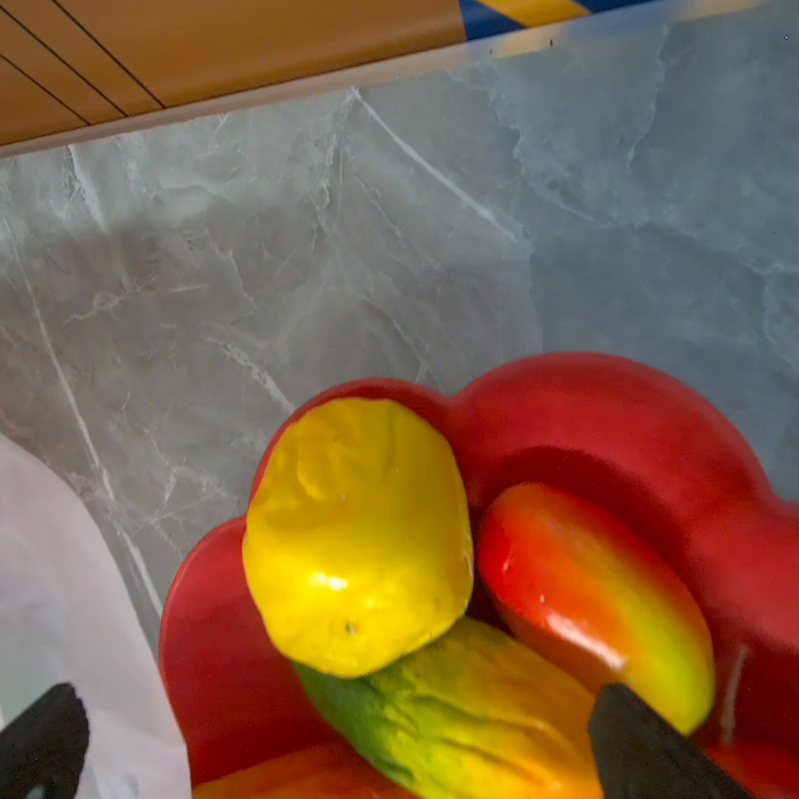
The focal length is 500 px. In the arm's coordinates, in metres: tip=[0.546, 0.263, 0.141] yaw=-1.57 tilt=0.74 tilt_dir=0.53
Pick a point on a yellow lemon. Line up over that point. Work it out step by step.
Yellow lemon: at (358, 554)
Spot straight below the gripper: (412, 645)
Gap right in the image ≈ -0.010 m
Gap up in the image ≈ 0.024 m
Image right, in the arm's axes = (cos(yaw), sin(yaw)) = (cos(-1.57), sin(-1.57)) = (0.001, -1.000)
Image up, in the arm's axes = (-sin(yaw), cos(yaw)) = (1.000, 0.001)
Move = gap right * image right + gap up * image up = -0.010 * (0.001, -1.000) + 0.024 * (1.000, 0.001) = (0.024, 0.010) m
Target = tip + move = (0.546, 0.263) + (0.024, 0.010) = (0.570, 0.273) m
Length of the move = sqrt(0.024^2 + 0.010^2) = 0.026 m
Lined up already (within 0.02 m)? 0.026 >= 0.02, so no
